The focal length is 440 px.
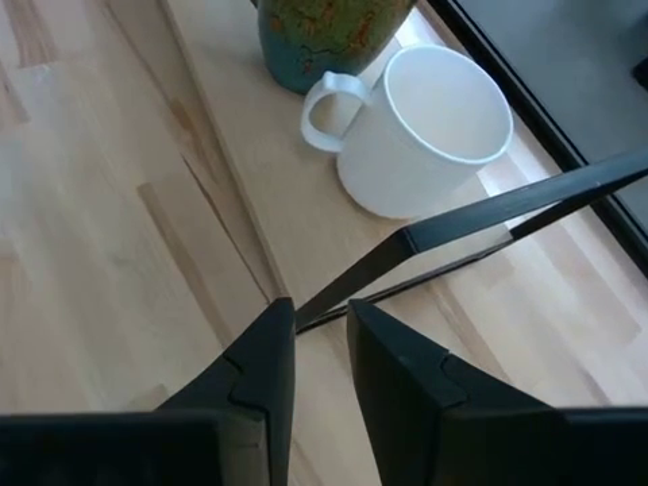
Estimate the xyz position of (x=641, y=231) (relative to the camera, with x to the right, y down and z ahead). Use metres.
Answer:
(0.330, -0.012, 0.480)

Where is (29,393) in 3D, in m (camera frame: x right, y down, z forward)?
(-0.175, 0.089, 0.246)

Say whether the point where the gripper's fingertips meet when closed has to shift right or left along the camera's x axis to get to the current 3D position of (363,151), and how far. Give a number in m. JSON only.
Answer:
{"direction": "right", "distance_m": 0.022}

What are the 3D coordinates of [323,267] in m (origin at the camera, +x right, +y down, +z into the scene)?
(-0.001, 0.017, 0.293)

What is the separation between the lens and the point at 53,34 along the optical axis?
343mm

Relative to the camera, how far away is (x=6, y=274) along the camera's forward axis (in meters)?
0.265

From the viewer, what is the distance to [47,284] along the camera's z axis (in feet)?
0.892

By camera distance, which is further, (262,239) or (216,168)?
(216,168)

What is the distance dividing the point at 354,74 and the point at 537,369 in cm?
28.2

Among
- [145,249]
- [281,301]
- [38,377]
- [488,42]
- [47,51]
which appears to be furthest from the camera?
[488,42]

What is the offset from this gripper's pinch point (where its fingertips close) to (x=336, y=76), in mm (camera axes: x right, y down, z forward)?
(5, -116, 147)

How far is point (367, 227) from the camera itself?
1.036 ft

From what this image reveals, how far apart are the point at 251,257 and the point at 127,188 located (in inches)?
4.14

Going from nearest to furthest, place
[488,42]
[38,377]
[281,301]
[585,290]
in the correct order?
[281,301] → [38,377] → [585,290] → [488,42]

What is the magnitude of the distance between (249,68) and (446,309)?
251mm

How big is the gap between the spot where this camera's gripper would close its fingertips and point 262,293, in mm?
217

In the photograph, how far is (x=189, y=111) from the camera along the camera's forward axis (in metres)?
0.358

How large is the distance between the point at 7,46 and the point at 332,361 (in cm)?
35.0

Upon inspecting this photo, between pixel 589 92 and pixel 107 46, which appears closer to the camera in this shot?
pixel 107 46

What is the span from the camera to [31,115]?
311mm

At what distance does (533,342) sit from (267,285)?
0.236 meters

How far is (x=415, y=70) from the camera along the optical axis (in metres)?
0.282

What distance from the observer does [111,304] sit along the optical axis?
281 millimetres

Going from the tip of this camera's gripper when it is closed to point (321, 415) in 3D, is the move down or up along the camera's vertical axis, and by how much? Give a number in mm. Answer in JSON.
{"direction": "down", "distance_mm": 100}

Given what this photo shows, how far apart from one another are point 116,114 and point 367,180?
207mm

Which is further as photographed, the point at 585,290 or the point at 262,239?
the point at 585,290

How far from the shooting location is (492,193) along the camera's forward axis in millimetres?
445
